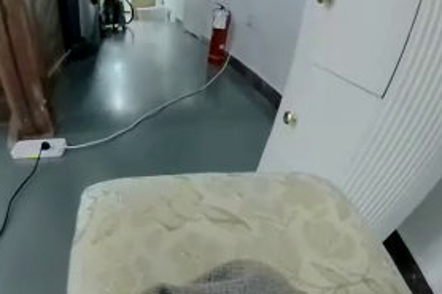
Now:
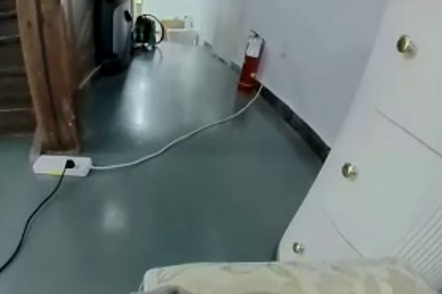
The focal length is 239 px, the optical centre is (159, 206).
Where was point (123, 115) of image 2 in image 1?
[96, 96]
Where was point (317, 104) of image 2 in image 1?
[283, 69]
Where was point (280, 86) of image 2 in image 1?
[248, 55]
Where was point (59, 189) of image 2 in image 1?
[37, 171]
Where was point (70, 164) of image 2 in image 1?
[45, 146]
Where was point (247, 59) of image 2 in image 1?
[215, 31]
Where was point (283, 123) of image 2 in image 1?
[253, 91]
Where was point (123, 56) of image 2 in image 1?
[92, 39]
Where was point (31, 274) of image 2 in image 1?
[16, 248]
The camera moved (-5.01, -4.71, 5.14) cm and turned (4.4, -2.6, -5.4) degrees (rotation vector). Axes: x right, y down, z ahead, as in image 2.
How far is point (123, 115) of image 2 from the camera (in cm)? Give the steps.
Same point in image 1: (96, 96)
Lens distortion: too large to triangulate
Depth by eye ~ 131.0 cm
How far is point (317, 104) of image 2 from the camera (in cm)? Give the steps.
Same point in image 1: (283, 69)
Lens distortion: too large to triangulate
Depth by eye ~ 110.9 cm
